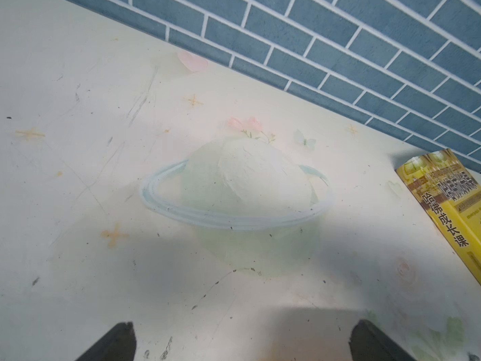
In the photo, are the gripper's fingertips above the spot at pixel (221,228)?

No.

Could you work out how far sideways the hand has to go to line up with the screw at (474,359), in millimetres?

From here, 314 millimetres to the right.

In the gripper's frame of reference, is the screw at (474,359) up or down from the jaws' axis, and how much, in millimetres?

Shift 234 millimetres down.

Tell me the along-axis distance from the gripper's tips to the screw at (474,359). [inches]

Approx. 4.6 inches.

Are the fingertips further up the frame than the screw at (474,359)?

Yes.

